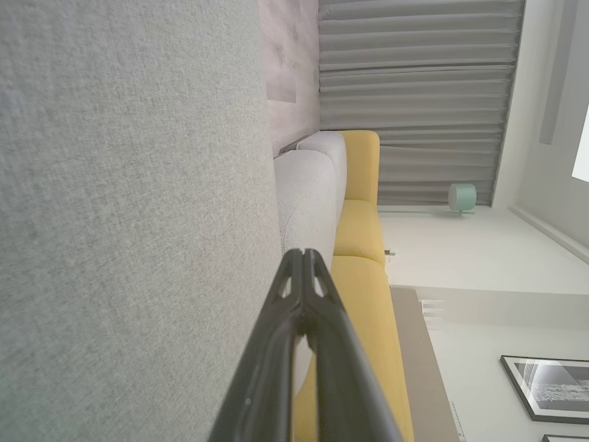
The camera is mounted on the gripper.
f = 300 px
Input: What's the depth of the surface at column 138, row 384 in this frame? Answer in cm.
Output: It's about 14.8 cm away.
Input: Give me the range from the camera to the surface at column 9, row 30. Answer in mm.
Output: The surface at column 9, row 30 sits about 94 mm away.
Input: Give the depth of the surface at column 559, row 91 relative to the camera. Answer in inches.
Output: It's roughly 108.4 in from the lens.
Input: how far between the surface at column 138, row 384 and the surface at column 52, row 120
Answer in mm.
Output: Best guess: 126 mm.
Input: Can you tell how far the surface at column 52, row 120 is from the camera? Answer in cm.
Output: Approximately 10.8 cm.
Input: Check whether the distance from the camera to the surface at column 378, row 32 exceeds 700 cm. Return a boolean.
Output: False
